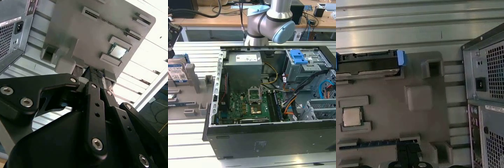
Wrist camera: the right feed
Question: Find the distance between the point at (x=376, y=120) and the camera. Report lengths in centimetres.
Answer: 35.7 centimetres

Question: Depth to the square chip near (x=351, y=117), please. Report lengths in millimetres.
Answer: 342 millimetres

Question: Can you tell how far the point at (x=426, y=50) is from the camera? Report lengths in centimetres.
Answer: 38.1 centimetres

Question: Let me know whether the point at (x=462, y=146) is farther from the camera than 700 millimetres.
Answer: no

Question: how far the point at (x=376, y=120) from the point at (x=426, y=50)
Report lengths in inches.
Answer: 6.4 inches

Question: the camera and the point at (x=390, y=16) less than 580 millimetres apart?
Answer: yes

